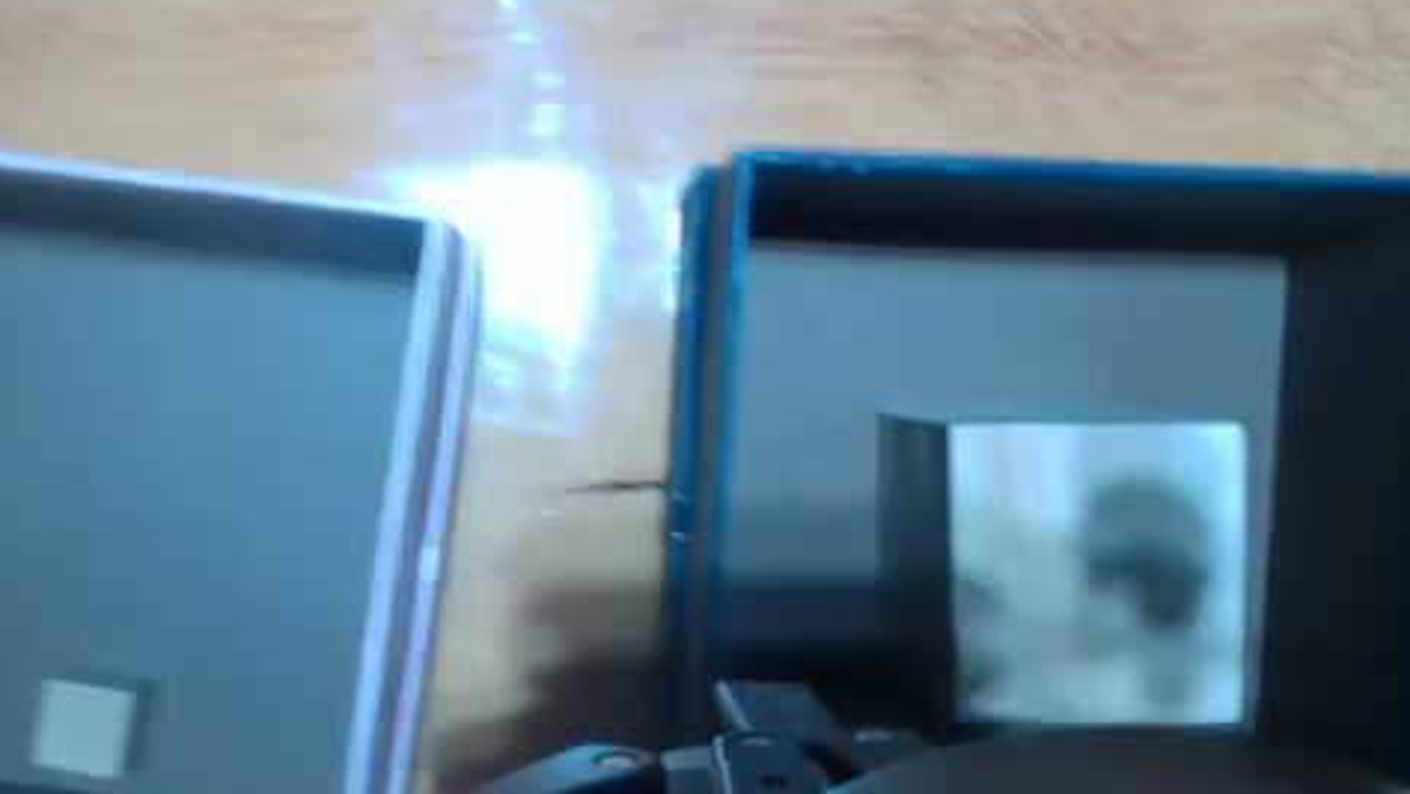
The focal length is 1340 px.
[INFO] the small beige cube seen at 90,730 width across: 0.9 in
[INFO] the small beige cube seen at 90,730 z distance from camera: 12.1 in
